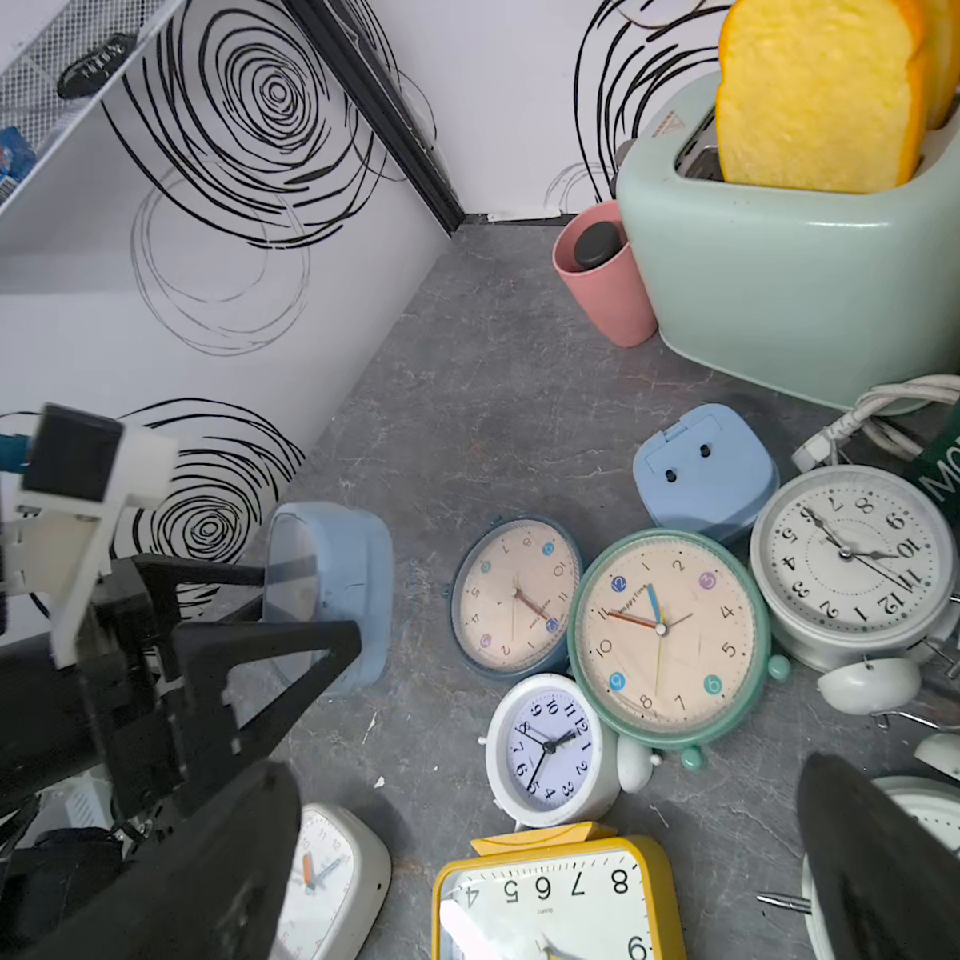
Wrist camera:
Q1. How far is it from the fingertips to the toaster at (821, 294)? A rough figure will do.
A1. Close to 31 cm.

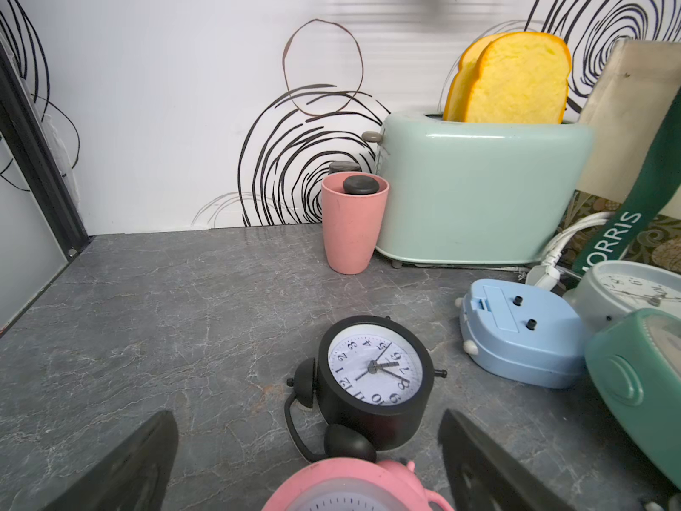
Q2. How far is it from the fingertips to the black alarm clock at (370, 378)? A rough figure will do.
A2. Close to 13 cm.

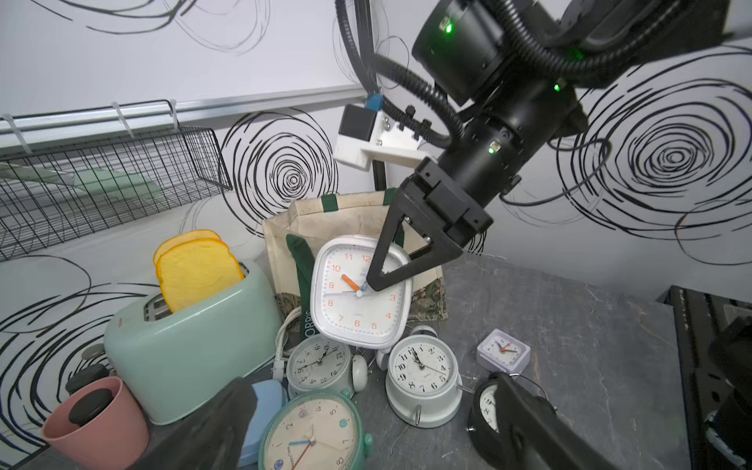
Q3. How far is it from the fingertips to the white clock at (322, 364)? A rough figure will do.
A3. Close to 37 cm.

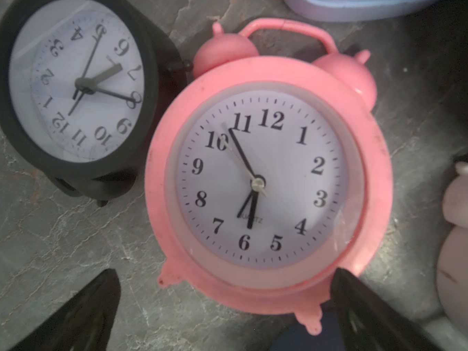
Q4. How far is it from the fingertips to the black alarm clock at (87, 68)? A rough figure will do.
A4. Close to 11 cm.

